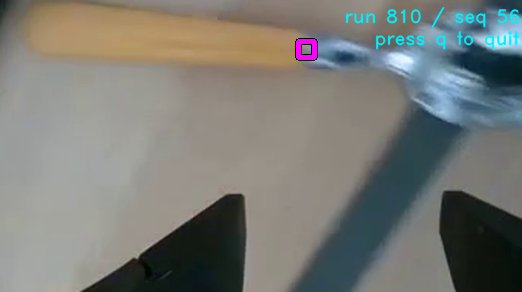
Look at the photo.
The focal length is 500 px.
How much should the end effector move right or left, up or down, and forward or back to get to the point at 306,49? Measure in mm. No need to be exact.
Go 6 millimeters left, 20 millimeters up and 75 millimeters forward.
